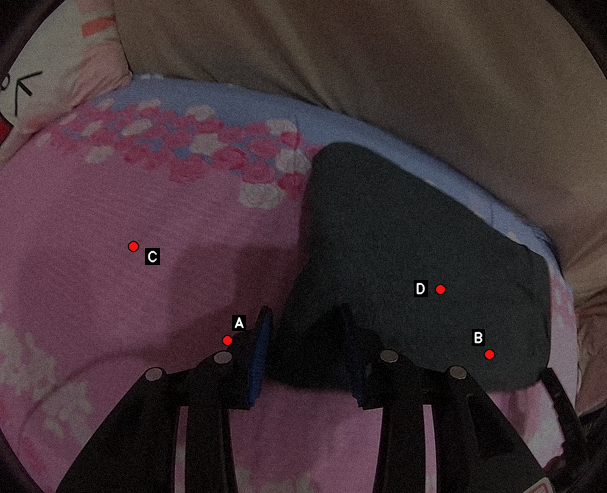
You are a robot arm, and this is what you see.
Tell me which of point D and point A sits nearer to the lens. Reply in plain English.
Looking at point D and point A, the camera sits closer to point A.
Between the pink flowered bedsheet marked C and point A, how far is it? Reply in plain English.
The straight-line distance between point A and the pink flowered bedsheet marked C is 91 mm.
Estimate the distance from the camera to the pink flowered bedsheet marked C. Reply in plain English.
The pink flowered bedsheet marked C lies at roughly 129 mm from the camera.
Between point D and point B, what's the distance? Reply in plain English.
Going straight from point D to point B covers 77 mm.
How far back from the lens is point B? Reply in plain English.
Point B has a depth from the camera of 132 mm.
